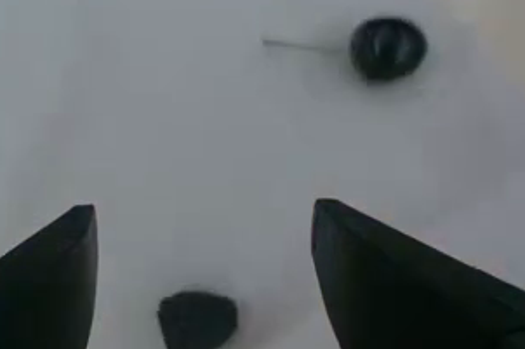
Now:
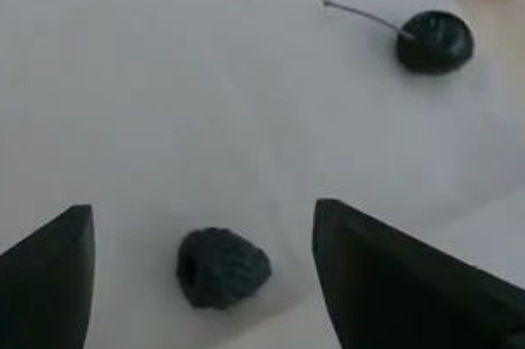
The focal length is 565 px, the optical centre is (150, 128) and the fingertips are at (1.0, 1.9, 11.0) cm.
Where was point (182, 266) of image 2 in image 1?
[162, 328]
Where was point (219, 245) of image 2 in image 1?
[190, 308]
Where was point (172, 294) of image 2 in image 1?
out of view
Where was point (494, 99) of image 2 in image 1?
[481, 77]
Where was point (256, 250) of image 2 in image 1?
[226, 304]
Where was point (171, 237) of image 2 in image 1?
[151, 303]
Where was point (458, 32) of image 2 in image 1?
[400, 37]
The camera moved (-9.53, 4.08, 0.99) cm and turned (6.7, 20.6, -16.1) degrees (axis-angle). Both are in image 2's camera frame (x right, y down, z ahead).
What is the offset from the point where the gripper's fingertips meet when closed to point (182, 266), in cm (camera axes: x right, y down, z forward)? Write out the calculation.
Same point in image 1: (162, 328)
Lens distortion: small
Corrected for the turn = (162, 328) rotated by (-6.7, -20.6, 16.1) degrees = (-128, 390)
Disparity in x = -128 - 182 = -310 px
Pixels from centre = -128 - 150 = -278 px
Depth = (focal length * move right - pixels from centre * move ahead) / disparity = (565 * (-9.53) - (-278) * 0.99) / (-310) = (-5384.45 - (-275.22)) / (-310) = -5109.23 / (-310) = 16.5 cm
Right of the camera = (x - centre x) * depth / focal length = (182 - 150) * 16.5 / 565 = 0.9 cm
Down from the camera = (y - centre y) * depth / focal length = (266 - 128) * 16.5 / 565 = 4.0 cm
From the fingertips = (right, down, depth) - fingertips = (0.9, 4.0, 16.5) - (1.0, 1.9, 11.0) = (-0.1, 2.1, 5.5) cm
If I closed now, would that point be between the fingertips? no
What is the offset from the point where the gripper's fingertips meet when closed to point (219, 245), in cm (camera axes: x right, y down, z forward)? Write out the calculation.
Same point in image 1: (190, 308)
Lens distortion: small
Corrected for the turn = (190, 308) rotated by (-6.7, -20.6, 16.1) degrees = (-87, 371)
Disparity in x = -87 - 219 = -306 px
Pixels from centre = -87 - 150 = -237 px
Depth = (focal length * move right - pixels from centre * move ahead) / disparity = (565 * (-9.53) - (-237) * 0.99) / (-306) = (-5384.45 - (-234.63)) / (-306) = -5149.82 / (-306) = 16.8 cm
Right of the camera = (x - centre x) * depth / focal length = (219 - 150) * 16.8 / 565 = 2.1 cm
Down from the camera = (y - centre y) * depth / focal length = (245 - 128) * 16.8 / 565 = 3.5 cm
From the fingertips = (right, down, depth) - fingertips = (2.1, 3.5, 16.8) - (1.0, 1.9, 11.0) = (1.1, 1.6, 5.8) cm
If I closed now, would that point be between the fingertips? no
